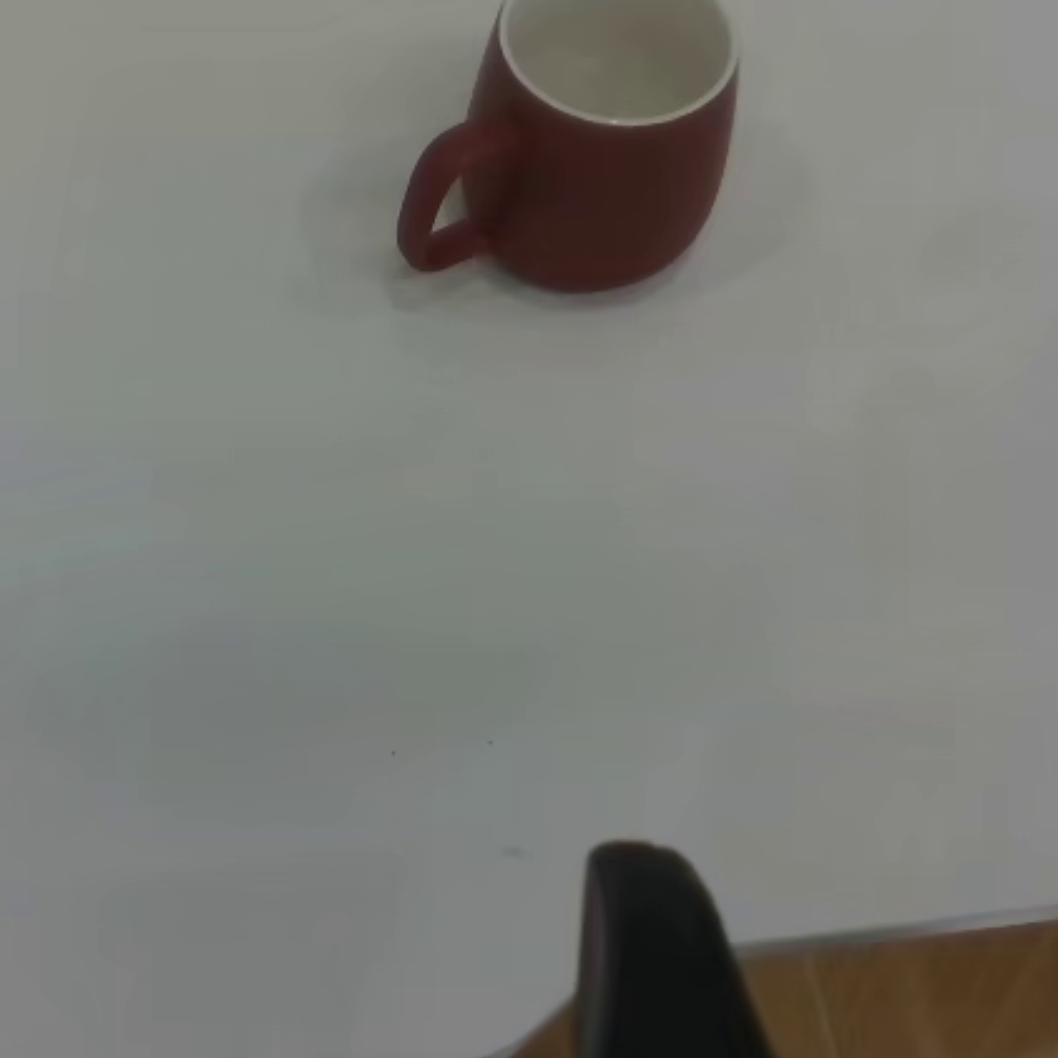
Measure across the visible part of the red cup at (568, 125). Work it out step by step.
True size ≈ 8.7 cm
Edges: (468, 111), (726, 149)
Size in pixels = √((726 - 468)² + (149 - 111)²) = 261 px
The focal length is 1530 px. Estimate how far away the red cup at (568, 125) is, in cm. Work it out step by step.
Distance from the camera = focal length × true size / size in pixels = 1530 × 8.7 / 261 = 51.0 cm
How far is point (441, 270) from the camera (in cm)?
56.1
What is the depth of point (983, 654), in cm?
50.0
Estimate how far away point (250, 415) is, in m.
0.538
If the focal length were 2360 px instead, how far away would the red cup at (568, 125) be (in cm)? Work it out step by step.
Distance from the camera = focal length × true size / size in pixels = 2360 × 8.7 / 261 = 78.7 cm
